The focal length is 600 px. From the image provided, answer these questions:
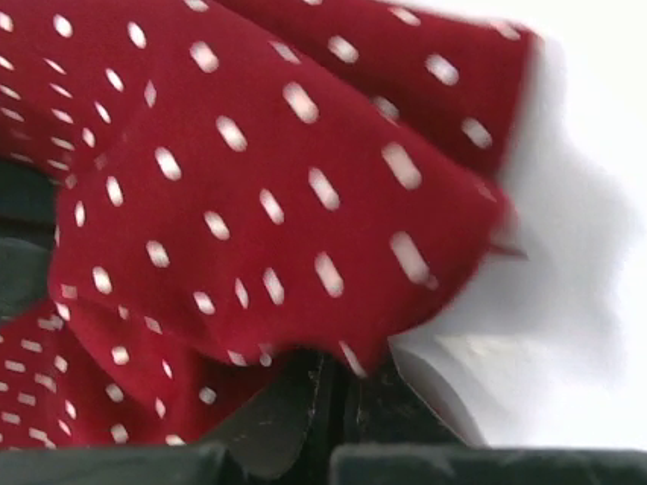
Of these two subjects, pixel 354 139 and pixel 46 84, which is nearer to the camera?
pixel 354 139

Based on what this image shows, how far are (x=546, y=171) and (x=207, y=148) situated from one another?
6.6 cm

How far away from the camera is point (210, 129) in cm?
11.5

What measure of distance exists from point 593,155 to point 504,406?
66mm

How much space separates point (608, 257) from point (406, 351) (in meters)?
0.052

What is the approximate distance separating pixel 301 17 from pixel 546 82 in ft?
0.159

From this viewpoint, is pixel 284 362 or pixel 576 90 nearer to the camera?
pixel 576 90

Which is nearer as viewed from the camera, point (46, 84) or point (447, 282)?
point (447, 282)

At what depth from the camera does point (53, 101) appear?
5.41 inches

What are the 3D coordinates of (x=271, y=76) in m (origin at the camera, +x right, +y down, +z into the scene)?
(-0.009, -0.030, 0.110)

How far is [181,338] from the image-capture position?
5.00 inches

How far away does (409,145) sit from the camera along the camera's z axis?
0.103m

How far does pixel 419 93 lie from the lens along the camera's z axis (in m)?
0.113

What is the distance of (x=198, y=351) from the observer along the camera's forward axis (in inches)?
5.22

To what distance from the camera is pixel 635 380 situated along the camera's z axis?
0.126m

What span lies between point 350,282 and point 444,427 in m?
0.036

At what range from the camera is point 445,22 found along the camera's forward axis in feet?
0.358

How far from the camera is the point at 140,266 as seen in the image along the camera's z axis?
125mm

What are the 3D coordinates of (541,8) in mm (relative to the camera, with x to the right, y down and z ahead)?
(39, -42, 104)

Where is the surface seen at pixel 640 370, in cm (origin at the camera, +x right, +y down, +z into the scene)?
(7.0, 2.8, 12.5)
